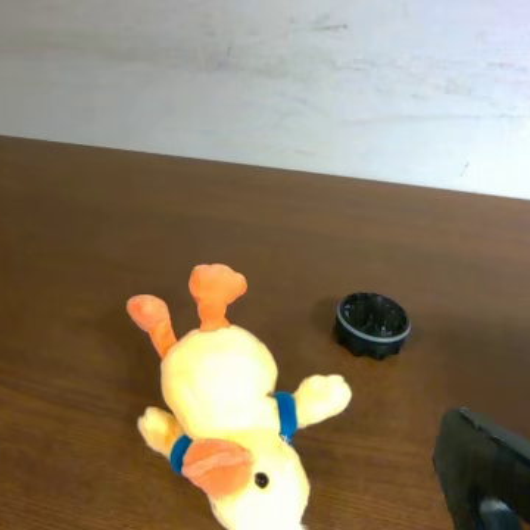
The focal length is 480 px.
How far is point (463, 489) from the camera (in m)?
0.087
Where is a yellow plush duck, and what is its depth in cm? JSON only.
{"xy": [223, 439], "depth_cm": 22.9}
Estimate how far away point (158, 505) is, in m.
0.252
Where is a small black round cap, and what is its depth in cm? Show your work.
Location: (374, 324)
Endpoints: (337, 318), (409, 333)
Size in pixels = √((409 - 337)² + (333 - 318)²) = 74 px
True size ≈ 5.1 cm
Depth = focal length × true size / size in pixels = 480 × 5.1 / 74 = 33.1 cm
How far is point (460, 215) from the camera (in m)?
0.531
